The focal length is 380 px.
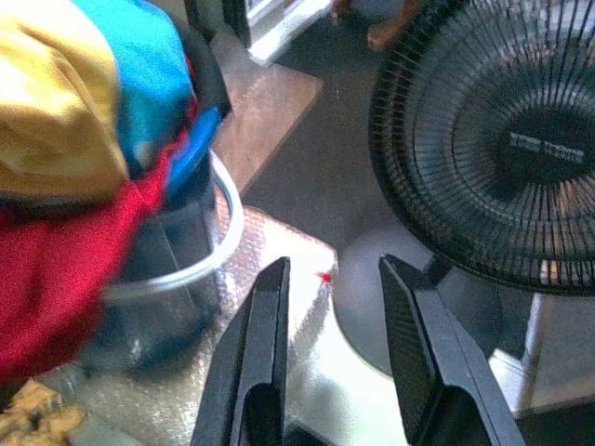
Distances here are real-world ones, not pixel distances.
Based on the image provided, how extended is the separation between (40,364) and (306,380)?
54.3 centimetres

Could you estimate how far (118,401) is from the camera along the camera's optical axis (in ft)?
1.431

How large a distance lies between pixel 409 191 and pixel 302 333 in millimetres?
224

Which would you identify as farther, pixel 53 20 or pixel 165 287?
pixel 165 287

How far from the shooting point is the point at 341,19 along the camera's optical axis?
47.03 inches

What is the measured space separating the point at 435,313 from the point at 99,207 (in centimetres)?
19.2

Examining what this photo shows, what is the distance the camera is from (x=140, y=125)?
0.746ft

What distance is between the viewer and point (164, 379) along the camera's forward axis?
1.466ft

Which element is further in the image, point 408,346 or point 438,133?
point 438,133

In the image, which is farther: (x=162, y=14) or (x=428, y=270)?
(x=428, y=270)

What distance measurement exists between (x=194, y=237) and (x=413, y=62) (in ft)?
0.847

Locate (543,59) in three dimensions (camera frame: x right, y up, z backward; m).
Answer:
(0.201, 0.133, -0.309)

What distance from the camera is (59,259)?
18.6 cm

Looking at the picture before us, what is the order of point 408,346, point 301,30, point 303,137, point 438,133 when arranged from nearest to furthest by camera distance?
point 408,346, point 438,133, point 303,137, point 301,30

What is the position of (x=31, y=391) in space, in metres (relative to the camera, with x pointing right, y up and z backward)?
(-0.465, -0.295, -0.650)

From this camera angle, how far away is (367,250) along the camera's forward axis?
2.576 ft

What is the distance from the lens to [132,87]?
0.713 feet

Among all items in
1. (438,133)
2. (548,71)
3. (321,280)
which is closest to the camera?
(548,71)

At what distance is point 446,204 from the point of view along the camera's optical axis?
0.408 meters

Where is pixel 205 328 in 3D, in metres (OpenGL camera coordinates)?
(-0.118, -0.136, -0.476)

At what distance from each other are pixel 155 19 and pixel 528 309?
800 mm

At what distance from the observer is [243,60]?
1063 millimetres

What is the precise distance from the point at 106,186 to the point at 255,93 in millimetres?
855
